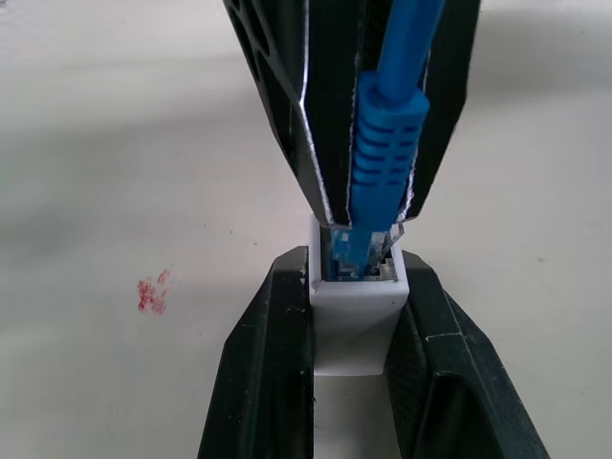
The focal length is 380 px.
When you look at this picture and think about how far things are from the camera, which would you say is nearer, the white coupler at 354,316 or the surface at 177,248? For the white coupler at 354,316 versus the surface at 177,248, closer to the camera is the white coupler at 354,316.
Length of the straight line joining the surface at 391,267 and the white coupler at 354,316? The distance separating the surface at 391,267 and the white coupler at 354,316 is roughly 0.012 m.
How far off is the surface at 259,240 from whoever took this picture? The distance between the lens and the surface at 259,240 is 0.116 m.
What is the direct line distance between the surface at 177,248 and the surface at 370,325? Measured in 3D, the distance from the surface at 177,248 to the surface at 370,325 is 0.069 m.
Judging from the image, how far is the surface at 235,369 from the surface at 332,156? A string stretched from the surface at 235,369 to the surface at 332,156 would measure 0.037 m.
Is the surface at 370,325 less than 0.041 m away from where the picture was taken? no
